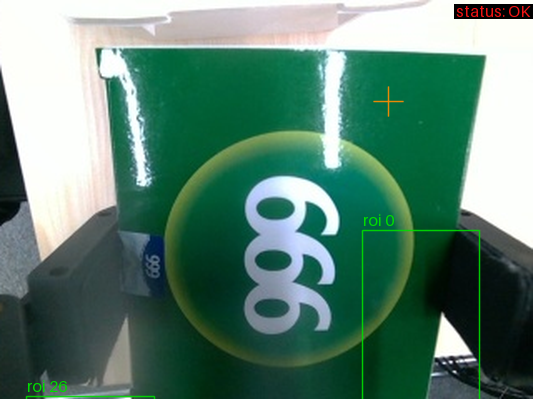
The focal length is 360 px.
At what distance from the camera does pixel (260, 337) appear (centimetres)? 8.2 centimeters
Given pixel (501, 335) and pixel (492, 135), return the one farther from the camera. pixel (492, 135)
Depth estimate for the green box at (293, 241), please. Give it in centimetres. 7.7 centimeters
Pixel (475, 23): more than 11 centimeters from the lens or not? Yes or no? yes
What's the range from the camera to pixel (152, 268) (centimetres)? 7.9 centimeters
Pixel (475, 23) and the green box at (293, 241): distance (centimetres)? 28.9 centimeters
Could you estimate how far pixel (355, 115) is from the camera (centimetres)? 7.2 centimeters
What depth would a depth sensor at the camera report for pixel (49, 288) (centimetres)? 6.2 centimeters
